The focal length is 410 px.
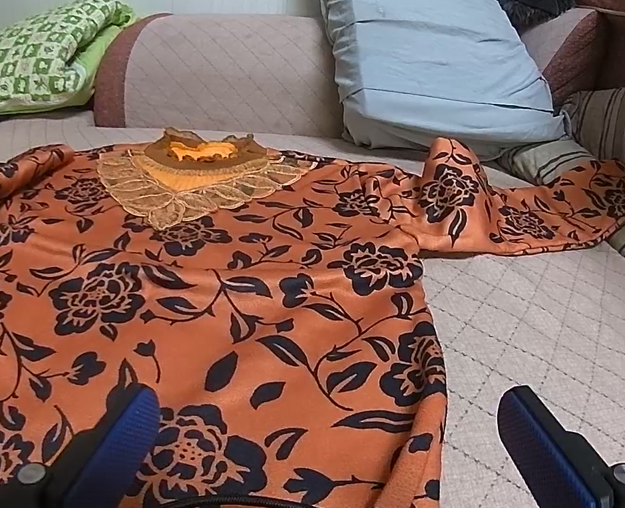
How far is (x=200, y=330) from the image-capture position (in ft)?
0.807

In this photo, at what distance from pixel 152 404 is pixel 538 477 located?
0.103m

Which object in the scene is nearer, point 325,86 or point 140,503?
point 140,503

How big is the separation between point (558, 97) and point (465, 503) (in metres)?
0.725

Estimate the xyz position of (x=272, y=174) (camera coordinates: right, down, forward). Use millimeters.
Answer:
(-48, -95, 481)

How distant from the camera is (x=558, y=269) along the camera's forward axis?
0.366 meters

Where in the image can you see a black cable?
(293,506)

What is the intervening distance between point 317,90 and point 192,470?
2.123 feet

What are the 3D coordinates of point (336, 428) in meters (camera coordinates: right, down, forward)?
(0.012, 0.088, 0.194)

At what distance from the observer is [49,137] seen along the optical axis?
58.9 centimetres

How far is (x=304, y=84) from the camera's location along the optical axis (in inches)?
26.75

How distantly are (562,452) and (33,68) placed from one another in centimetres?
91.6

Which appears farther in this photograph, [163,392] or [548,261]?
[548,261]

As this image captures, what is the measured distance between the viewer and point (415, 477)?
0.527ft

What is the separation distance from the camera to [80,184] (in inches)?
16.70

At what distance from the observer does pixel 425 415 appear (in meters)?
0.191

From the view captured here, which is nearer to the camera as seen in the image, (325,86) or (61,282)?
(61,282)

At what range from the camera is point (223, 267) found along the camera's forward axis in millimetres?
314
